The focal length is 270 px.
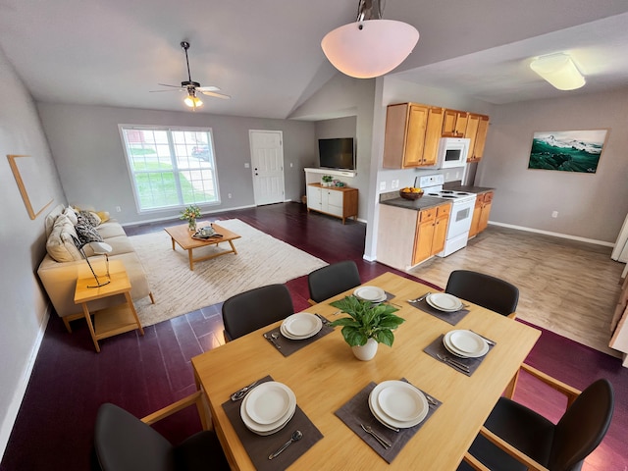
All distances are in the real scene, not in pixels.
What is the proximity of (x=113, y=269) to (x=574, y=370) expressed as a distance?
4.15 m

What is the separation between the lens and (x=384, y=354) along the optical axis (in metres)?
1.24

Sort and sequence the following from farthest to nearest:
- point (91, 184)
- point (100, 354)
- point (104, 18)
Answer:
point (91, 184) → point (104, 18) → point (100, 354)

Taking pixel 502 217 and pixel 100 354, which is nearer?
pixel 100 354

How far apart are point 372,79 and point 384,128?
1.80 metres

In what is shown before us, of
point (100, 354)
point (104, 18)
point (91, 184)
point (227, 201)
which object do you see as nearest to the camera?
point (100, 354)

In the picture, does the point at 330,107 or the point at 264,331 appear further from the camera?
the point at 330,107

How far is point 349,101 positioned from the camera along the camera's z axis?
526cm

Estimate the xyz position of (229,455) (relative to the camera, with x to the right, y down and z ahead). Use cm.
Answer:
(-29, 75, 90)

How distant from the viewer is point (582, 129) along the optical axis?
4348mm

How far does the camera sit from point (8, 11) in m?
2.75

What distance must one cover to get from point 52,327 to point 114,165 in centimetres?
394

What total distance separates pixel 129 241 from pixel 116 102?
3.11 meters

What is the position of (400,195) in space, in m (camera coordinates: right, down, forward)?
(1.28, -0.58, 3.90)

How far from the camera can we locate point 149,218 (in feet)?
19.8

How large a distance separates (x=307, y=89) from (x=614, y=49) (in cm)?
463

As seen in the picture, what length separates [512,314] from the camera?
1631 millimetres

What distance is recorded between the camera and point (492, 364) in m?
1.17

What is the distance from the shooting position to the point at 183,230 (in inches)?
168

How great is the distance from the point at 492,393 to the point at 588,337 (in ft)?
7.41

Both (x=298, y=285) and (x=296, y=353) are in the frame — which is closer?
(x=296, y=353)

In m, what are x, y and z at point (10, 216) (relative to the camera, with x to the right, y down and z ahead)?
(-2.58, -0.16, 2.26)

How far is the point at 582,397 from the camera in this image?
103cm
